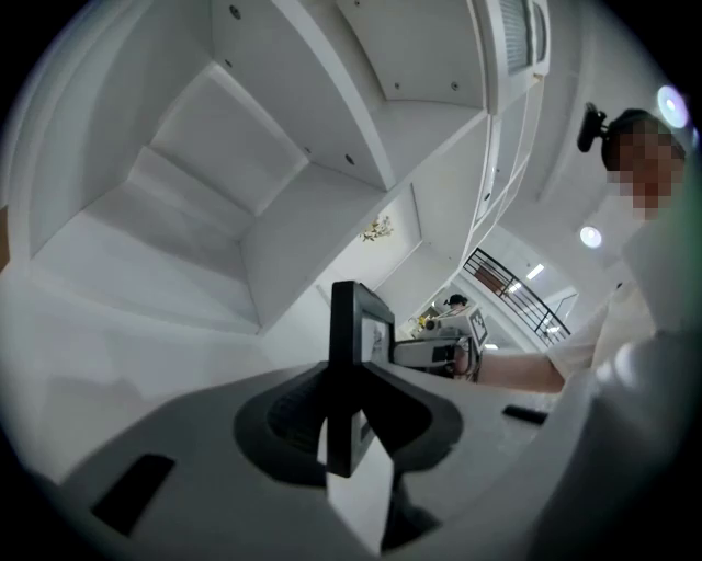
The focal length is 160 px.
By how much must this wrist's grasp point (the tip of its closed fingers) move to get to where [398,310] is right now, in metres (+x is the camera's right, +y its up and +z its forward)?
(0.236, -0.106, 0.704)

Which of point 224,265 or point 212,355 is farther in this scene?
point 224,265

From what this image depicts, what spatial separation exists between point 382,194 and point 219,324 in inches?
9.44

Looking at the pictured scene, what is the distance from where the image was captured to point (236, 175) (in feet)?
0.84

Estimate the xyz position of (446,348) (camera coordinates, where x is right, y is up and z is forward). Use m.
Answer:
(0.127, -0.092, 0.191)

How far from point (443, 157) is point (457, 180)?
0.07 m

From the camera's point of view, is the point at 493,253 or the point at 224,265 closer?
the point at 224,265

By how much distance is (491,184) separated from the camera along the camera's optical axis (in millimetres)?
320

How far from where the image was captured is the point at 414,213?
0.65m

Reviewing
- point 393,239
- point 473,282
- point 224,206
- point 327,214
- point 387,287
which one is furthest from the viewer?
point 473,282

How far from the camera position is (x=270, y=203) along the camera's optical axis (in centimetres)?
31.0

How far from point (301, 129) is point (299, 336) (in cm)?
33.4

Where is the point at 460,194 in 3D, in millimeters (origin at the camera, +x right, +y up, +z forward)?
(302, 235, 379)

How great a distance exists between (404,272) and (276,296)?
76.1 centimetres

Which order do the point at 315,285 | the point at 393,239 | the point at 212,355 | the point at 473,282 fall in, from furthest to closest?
1. the point at 473,282
2. the point at 393,239
3. the point at 315,285
4. the point at 212,355

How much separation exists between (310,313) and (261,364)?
214 millimetres

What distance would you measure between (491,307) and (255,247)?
4905 millimetres

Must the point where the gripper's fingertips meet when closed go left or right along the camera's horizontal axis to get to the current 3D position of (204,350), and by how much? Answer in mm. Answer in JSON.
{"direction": "left", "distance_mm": 155}

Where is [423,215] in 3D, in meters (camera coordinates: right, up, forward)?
(0.308, 0.271, 0.638)

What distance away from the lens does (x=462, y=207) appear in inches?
16.27

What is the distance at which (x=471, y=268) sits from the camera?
4.06m

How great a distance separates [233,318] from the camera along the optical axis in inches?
6.77

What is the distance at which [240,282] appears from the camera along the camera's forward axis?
0.775 ft

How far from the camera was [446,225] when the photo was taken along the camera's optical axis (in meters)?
0.55

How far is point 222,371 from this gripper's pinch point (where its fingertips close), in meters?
0.14

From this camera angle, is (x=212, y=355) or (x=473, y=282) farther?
(x=473, y=282)

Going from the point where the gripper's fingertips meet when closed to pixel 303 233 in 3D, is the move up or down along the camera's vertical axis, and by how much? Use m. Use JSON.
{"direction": "up", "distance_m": 0.116}
